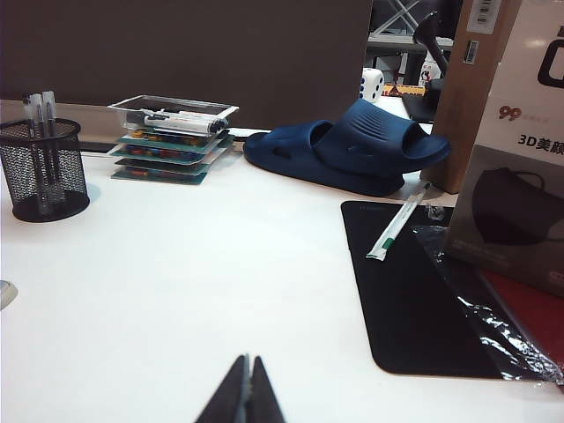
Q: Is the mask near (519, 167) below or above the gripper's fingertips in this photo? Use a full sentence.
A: In the photo, the mask near (519, 167) is above the gripper's fingertips.
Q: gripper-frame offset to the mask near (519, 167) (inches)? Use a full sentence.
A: Shift 8.2 in to the right, 2.8 in down and 10.4 in forward.
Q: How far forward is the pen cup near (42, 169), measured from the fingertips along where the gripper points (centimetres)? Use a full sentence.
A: The approach depth from the fingertips to the pen cup near (42, 169) is about 33.2 cm.
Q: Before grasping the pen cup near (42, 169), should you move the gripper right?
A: no
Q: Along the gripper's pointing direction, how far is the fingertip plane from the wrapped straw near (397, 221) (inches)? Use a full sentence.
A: To be level with the wrapped straw near (397, 221), the gripper must still advance 13.7 in.
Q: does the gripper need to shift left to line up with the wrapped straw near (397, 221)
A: no
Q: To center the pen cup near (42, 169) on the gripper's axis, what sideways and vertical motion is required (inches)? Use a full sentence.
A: It's 10.5 in to the left and 4.4 in down in the gripper's frame.
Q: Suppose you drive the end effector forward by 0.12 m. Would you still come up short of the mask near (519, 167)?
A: yes
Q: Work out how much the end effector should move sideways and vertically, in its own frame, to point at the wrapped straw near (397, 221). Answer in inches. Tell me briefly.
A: Move 5.3 in to the right and 7.2 in down.
